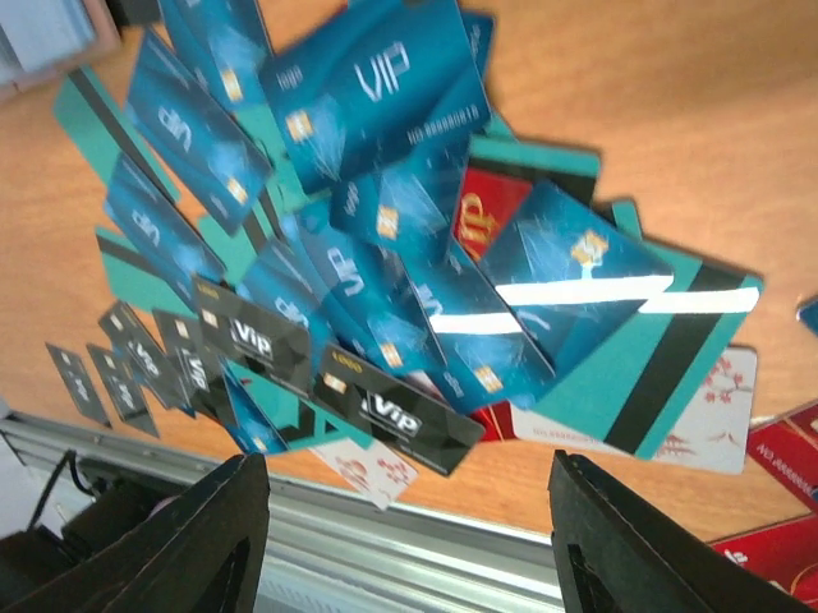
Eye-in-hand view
The sideways direction that takes the gripper toward the dark card at pixel column 253, row 337 is left.
from the camera's view, the black card at pixel column 404, row 418 is, relative to the rectangular credit card at pixel column 202, row 146, on the right.
The black card at pixel column 404, row 418 is the target; the vertical direction the rectangular credit card at pixel column 202, row 146 needs to travel in the image is down.
Along the image's vertical axis, the dark card at pixel column 253, row 337 is displaced from the rectangular credit card at pixel column 202, row 146 in this direction: down.
